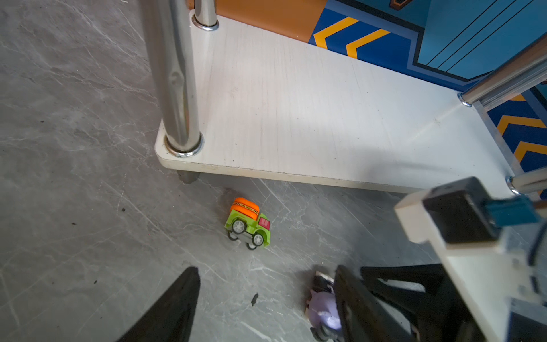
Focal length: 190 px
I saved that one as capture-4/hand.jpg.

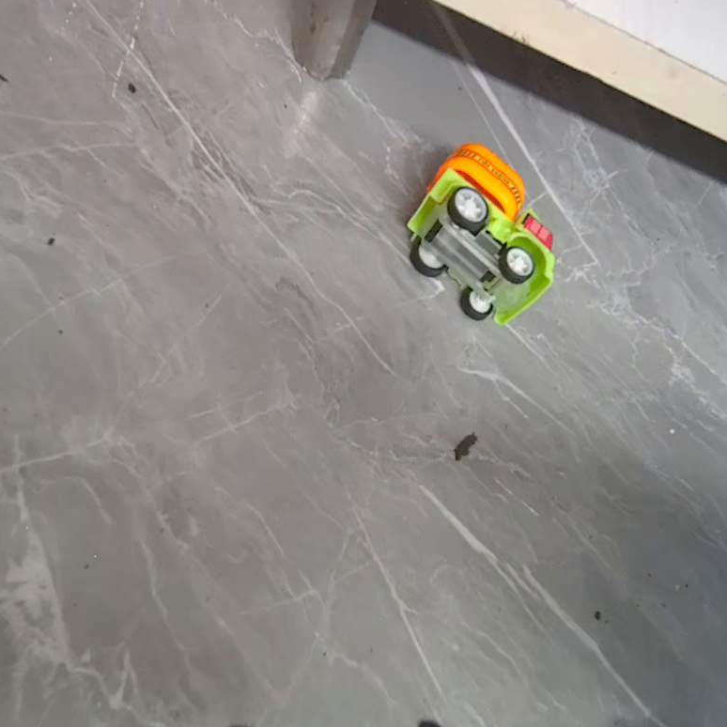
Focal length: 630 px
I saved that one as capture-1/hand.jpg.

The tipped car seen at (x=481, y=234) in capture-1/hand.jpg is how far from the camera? It's 7.8 inches away.
